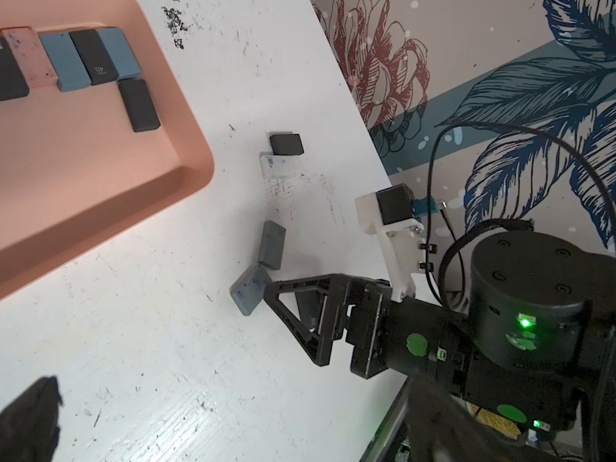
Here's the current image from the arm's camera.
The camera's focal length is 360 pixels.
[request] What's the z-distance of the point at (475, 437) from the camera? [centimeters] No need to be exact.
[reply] 8 centimeters
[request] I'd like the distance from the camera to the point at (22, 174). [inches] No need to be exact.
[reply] 9 inches
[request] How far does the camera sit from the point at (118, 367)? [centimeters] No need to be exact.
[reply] 26 centimeters
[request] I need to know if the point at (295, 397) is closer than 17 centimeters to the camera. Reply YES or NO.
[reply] NO
